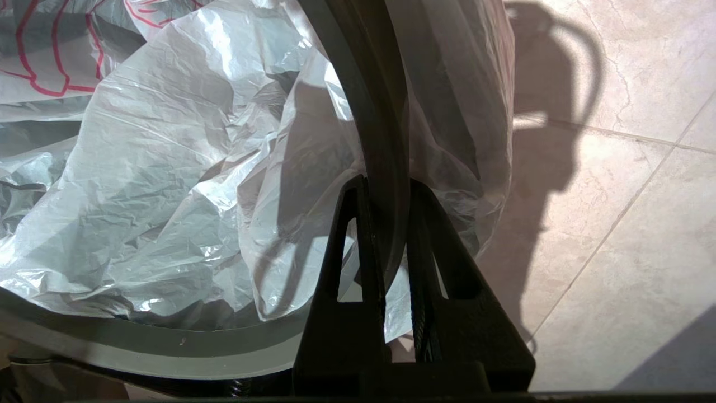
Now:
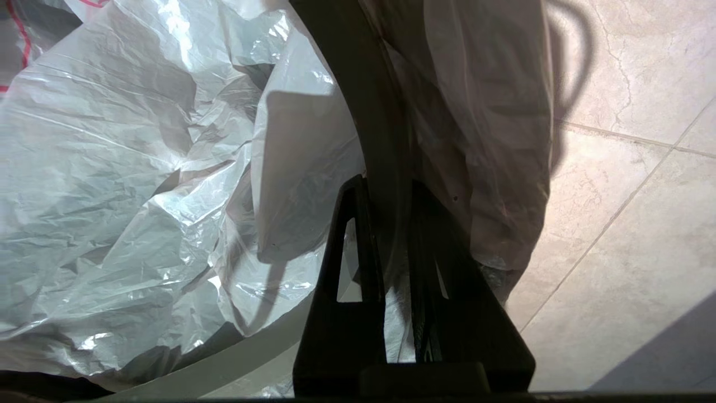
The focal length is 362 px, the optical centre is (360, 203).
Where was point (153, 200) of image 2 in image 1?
[196, 188]
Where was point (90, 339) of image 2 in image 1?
[146, 303]
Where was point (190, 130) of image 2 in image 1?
[228, 129]
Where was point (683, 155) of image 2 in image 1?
[686, 152]
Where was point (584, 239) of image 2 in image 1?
[593, 237]
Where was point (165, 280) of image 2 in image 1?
[206, 257]
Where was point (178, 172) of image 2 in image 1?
[217, 164]
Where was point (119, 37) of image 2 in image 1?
[172, 51]
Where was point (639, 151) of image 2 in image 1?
[641, 149]
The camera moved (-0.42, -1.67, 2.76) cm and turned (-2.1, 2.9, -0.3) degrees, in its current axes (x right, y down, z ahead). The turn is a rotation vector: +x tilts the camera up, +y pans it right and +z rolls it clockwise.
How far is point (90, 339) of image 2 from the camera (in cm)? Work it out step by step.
In image 1: (146, 303)
Lens distortion: small
Corrected for the turn = (146, 303) rotated by (2.1, -2.9, 0.3) degrees = (122, 291)
Disparity in y = 291 − 339 = -48 px
Pixels from centre = 291 − 203 = 88 px
Depth = (focal length × move down − pixels from centre × move ahead) ÷ disparity = (362 × (-1.67) − 88 × 2.76) ÷ (-48) = (-604.54 − 242.88) ÷ (-48) = -847.42 ÷ (-48) = 17.7 cm
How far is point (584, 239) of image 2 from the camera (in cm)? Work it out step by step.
In image 1: (593, 237)
Lens distortion: small
Corrected for the turn = (593, 237) rotated by (2.1, -2.9, 0.3) degrees = (567, 224)
Disparity in x = 567 − 584 = -17 px
Pixels from centre = 567 − 360 = 207 px
Depth = (focal length × move right − pixels from centre × move ahead) ÷ disparity = (362 × (-0.42) − 207 × 2.76) ÷ (-17) = (-152.04 − 571.32) ÷ (-17) = -723.36 ÷ (-17) = 42.6 cm
